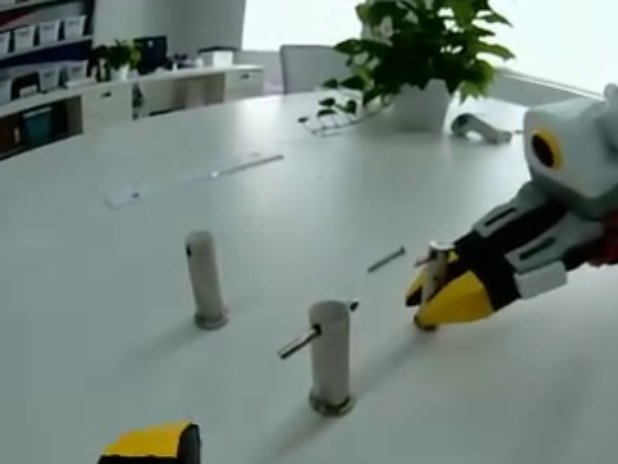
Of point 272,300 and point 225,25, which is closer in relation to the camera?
point 272,300

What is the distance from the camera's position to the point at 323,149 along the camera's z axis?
0.691 metres

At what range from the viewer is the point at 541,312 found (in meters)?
0.274

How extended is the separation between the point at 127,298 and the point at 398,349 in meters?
0.216

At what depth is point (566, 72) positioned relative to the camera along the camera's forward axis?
75.32 inches

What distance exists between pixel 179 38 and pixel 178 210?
5671mm

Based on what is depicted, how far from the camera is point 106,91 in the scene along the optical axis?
2439mm

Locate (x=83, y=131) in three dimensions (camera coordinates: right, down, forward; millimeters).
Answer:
(-1628, -700, 2435)

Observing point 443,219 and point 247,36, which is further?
point 247,36

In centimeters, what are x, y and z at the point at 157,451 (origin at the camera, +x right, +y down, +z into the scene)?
(-4.1, 5.2, 8.4)

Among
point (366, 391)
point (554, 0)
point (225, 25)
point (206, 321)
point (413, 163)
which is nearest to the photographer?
point (366, 391)

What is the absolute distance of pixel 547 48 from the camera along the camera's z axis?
1.950 meters

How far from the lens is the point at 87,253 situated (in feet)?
1.196

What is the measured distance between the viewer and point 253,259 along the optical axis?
1.165 ft

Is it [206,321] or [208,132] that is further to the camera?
[208,132]

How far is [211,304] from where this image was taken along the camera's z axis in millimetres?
265

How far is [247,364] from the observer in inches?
9.42

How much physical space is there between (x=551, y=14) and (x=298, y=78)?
1620 millimetres

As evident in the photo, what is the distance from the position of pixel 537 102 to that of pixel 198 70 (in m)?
2.576

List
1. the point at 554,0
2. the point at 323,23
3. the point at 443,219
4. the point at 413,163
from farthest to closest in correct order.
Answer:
1. the point at 323,23
2. the point at 554,0
3. the point at 413,163
4. the point at 443,219

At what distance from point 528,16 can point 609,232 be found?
2498mm

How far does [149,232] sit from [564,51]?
8.137 feet

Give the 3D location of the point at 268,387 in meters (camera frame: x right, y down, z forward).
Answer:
(-0.027, 0.089, 0.222)
